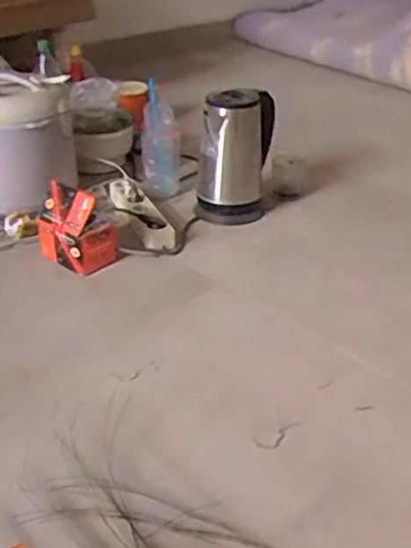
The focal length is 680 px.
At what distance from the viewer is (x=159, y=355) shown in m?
1.034

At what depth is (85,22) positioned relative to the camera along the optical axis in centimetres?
199.6

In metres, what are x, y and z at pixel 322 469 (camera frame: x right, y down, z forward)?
(0.150, 0.250, 0.858)

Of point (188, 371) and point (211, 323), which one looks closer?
point (188, 371)

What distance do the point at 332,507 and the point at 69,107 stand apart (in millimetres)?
942

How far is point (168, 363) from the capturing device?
101.9cm

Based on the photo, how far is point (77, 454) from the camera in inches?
32.71

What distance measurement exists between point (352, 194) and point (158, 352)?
0.720 meters

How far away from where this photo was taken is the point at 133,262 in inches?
50.16

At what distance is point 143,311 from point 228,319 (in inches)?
5.82

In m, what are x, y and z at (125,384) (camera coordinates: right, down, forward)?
(-0.117, 0.161, 0.979)

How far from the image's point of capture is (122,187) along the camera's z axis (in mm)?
1419

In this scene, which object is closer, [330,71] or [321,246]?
[321,246]

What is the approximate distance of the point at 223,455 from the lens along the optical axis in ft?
2.833

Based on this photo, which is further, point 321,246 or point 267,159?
point 267,159

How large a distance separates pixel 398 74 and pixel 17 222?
4.271ft

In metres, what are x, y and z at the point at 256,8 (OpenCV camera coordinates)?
(0.198, -1.025, 2.694)

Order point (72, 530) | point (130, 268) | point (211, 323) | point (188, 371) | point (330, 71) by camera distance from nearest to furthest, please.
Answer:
point (72, 530) < point (188, 371) < point (211, 323) < point (130, 268) < point (330, 71)

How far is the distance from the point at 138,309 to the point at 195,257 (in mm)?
190

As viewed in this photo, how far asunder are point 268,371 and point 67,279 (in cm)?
43.6

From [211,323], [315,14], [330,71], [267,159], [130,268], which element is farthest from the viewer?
[315,14]

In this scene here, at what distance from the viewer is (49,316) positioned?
45.28 inches

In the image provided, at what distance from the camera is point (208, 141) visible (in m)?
1.365
